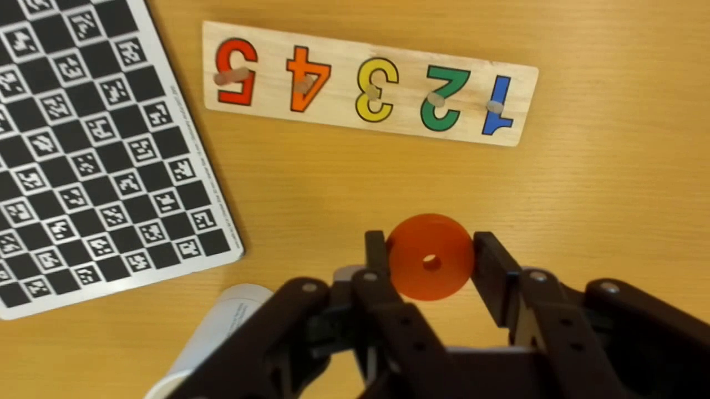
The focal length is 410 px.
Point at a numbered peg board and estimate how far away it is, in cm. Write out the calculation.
Pixel: (338, 72)
Opposite edges: (203, 64), (528, 107)
Apparent size = sqrt((528 - 203)**2 + (107 - 64)**2) = 328 px
Actual size ~ 21.4 cm
Depth = focal length * actual size / apparent size = 410 * 21.4 / 328 = 26.8 cm
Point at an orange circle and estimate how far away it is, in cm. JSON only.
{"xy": [428, 235], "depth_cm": 15.8}
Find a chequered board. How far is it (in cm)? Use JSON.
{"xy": [100, 165], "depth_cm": 28.1}
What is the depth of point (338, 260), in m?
0.330
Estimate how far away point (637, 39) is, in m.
0.270
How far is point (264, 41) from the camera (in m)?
0.253
